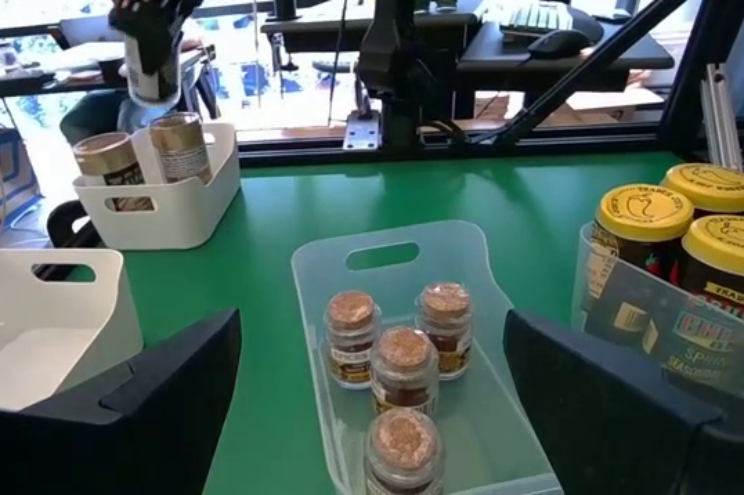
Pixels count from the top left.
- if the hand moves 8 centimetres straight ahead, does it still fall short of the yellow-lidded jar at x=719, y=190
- Yes
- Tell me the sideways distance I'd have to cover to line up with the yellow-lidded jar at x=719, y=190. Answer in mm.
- Right: 242 millimetres
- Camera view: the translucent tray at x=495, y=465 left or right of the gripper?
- Right
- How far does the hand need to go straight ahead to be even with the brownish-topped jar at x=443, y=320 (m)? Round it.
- Approx. 0.16 metres
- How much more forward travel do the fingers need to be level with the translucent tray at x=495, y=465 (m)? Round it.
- Approx. 0.11 metres
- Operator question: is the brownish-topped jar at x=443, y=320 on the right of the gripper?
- Yes
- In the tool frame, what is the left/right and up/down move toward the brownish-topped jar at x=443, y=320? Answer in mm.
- Right: 68 millimetres and down: 84 millimetres
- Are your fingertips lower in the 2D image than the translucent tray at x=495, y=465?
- No
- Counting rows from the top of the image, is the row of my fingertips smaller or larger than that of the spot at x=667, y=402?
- Smaller
